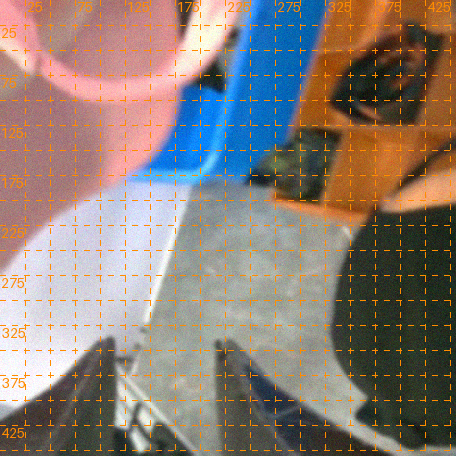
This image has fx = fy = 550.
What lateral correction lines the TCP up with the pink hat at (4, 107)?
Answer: 67 mm left
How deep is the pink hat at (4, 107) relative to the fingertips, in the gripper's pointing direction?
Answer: approx. 122 mm
